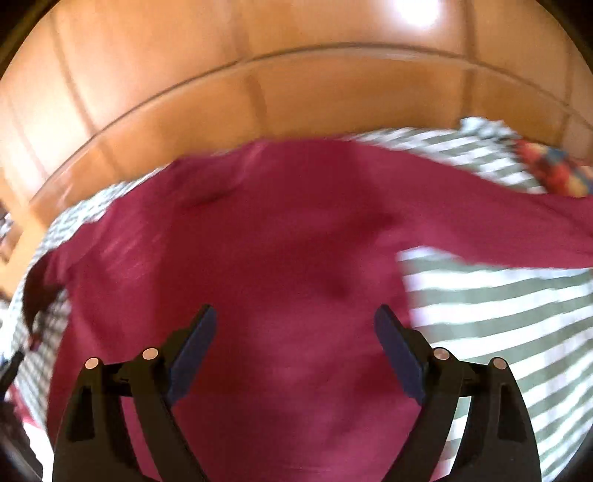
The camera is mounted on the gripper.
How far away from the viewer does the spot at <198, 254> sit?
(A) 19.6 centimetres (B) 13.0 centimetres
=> A
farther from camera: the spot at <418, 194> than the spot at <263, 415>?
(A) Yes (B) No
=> A
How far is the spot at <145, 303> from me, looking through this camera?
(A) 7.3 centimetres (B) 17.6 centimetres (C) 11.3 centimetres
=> B
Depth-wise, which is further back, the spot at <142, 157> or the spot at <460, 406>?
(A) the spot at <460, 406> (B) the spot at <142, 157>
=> B
